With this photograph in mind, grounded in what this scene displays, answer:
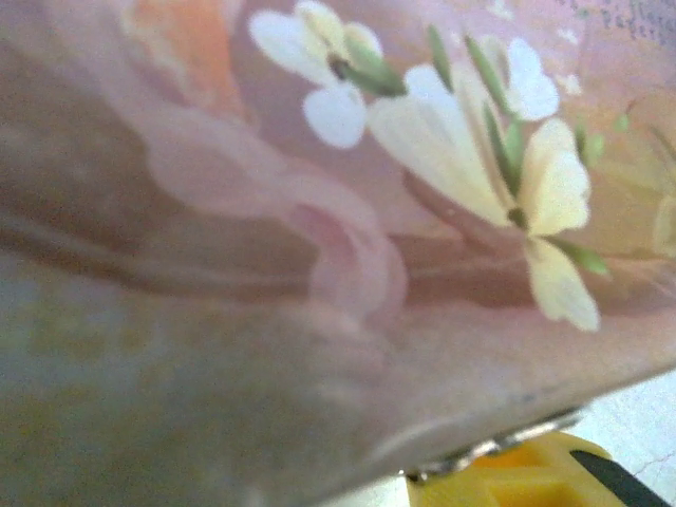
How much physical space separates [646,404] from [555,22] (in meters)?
0.191

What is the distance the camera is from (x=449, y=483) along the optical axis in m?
0.056

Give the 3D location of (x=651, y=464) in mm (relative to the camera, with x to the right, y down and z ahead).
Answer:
(130, 85, 168)

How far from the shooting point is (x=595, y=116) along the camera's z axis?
5.0cm

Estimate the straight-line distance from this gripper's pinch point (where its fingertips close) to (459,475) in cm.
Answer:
4.0

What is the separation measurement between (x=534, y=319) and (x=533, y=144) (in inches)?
0.74

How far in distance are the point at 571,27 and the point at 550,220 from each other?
0.031 metres

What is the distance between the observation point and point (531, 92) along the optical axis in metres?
0.044

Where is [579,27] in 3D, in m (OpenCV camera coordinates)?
(0.032, -0.029, 0.053)

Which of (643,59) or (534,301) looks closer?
(534,301)

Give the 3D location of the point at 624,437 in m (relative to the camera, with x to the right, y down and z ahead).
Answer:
(0.118, 0.074, 0.165)

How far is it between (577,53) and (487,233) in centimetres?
3.5

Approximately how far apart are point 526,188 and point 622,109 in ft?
0.089

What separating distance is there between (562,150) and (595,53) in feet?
0.067

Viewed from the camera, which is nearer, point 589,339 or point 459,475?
point 589,339

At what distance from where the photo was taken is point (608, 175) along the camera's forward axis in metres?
0.047

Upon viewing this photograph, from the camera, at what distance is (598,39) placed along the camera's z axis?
0.178 ft

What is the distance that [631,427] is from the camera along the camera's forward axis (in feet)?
0.553

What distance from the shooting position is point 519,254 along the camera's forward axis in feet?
0.114

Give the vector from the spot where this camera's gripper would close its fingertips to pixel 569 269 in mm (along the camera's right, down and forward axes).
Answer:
(21, -34, -56)

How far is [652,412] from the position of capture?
0.583ft

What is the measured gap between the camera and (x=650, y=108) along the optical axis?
0.056m
